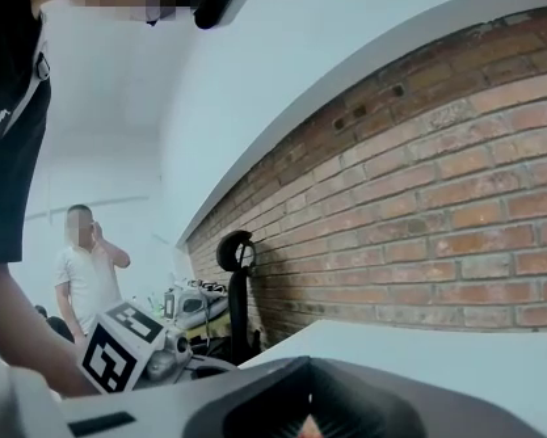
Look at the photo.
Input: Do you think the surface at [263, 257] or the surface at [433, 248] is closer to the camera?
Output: the surface at [433, 248]
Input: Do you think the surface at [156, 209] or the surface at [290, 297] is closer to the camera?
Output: the surface at [290, 297]
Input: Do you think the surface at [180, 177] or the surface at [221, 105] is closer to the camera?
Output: the surface at [221, 105]
